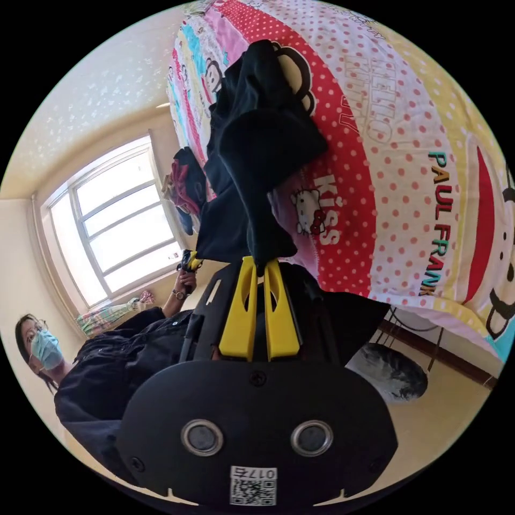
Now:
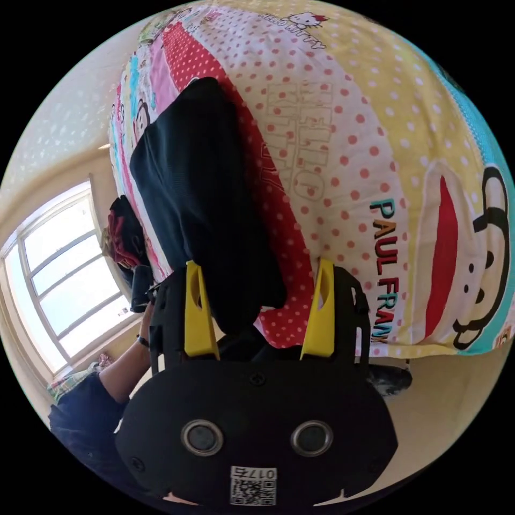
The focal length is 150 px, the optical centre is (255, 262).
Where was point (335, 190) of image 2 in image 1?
[401, 137]
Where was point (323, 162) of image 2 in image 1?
[391, 115]
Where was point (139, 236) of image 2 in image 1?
[202, 184]
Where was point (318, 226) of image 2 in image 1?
[386, 165]
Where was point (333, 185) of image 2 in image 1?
[399, 133]
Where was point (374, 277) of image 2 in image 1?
[432, 221]
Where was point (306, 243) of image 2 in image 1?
[372, 180]
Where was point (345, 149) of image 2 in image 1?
[407, 110]
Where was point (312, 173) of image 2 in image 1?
[382, 122]
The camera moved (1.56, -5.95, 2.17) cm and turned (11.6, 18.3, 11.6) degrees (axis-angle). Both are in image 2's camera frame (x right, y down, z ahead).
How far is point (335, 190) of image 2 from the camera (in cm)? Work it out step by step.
Same point in image 1: (401, 137)
Lens distortion: too large to triangulate
Depth by eye ≈ 10.2 cm
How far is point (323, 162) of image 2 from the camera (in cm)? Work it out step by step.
Same point in image 1: (391, 115)
Lens distortion: too large to triangulate
Depth by eye ≈ 9.8 cm
